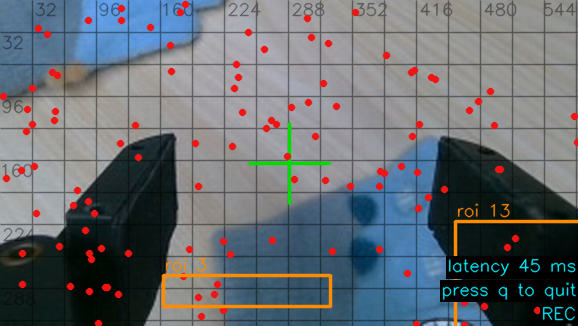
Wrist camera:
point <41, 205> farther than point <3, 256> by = 127 mm
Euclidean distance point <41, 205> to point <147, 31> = 96 mm
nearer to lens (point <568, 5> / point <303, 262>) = point <303, 262>
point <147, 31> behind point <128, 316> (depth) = 139 mm
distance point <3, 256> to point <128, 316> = 21 mm
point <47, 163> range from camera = 197 mm
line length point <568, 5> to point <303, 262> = 200 mm
